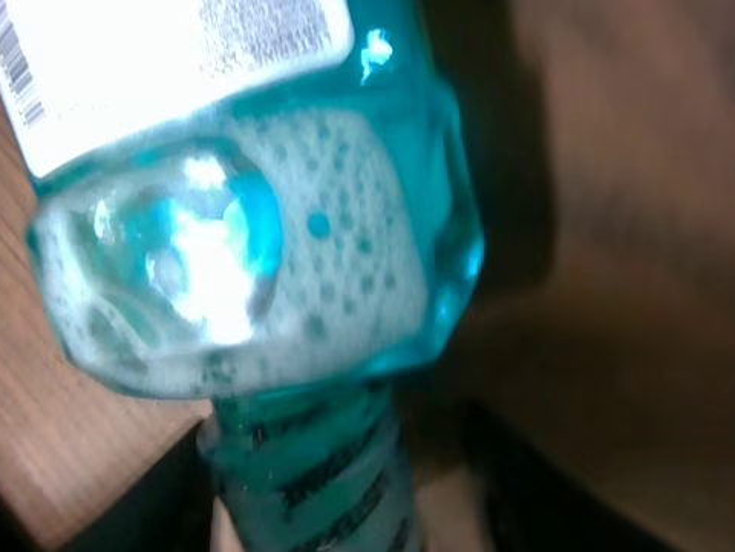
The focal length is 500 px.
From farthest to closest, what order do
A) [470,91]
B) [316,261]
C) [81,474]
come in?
[81,474] → [470,91] → [316,261]

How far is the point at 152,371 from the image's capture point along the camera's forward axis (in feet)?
0.211

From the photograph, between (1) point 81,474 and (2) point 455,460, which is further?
(1) point 81,474

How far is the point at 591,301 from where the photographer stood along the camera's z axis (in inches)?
3.40

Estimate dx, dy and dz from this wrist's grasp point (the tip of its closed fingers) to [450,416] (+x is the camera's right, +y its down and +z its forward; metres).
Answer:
(0.023, -0.007, 0.004)

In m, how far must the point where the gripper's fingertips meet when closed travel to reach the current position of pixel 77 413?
0.080

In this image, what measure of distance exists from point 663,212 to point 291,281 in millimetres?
60

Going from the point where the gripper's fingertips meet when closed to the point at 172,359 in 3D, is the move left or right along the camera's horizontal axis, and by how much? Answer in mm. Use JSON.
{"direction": "left", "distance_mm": 18}

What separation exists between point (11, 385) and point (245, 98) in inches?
5.01

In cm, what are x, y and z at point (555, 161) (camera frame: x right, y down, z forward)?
(3.0, -1.8, 8.2)

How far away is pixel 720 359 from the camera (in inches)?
3.28

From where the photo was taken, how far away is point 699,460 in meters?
0.088

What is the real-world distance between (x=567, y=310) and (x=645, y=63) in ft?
0.130

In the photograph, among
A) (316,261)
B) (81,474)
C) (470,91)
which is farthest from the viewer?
(81,474)

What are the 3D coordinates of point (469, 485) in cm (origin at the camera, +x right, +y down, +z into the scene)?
(2.0, 4.2, 10.2)

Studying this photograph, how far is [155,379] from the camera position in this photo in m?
0.065

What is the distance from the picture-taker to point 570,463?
0.311ft

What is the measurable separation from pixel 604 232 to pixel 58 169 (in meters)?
0.084

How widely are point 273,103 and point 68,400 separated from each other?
0.114m

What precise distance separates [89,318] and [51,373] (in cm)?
8.2

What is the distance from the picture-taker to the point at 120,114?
6.1cm

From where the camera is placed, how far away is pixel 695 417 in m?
0.087

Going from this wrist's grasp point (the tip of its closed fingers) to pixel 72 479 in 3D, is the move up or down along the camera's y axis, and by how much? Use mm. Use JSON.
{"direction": "down", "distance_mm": 24}

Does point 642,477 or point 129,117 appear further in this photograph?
point 642,477

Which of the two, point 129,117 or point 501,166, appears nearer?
point 129,117

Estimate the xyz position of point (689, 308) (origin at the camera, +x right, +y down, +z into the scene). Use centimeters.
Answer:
(5.1, 0.5, 8.3)

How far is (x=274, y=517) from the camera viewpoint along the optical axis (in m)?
0.075
